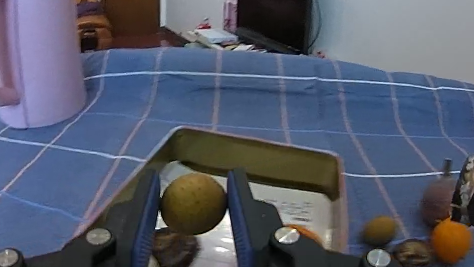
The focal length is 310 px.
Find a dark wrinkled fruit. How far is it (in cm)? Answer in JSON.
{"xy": [174, 252], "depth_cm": 16.7}
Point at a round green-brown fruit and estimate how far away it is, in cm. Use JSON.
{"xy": [194, 204], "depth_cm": 11.1}
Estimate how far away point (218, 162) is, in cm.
28.1
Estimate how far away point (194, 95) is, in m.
0.420
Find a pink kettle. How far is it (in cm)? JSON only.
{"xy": [26, 43], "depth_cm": 32.0}
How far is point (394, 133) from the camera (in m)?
0.351
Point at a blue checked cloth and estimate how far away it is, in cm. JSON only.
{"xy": [252, 99], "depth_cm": 40.7}
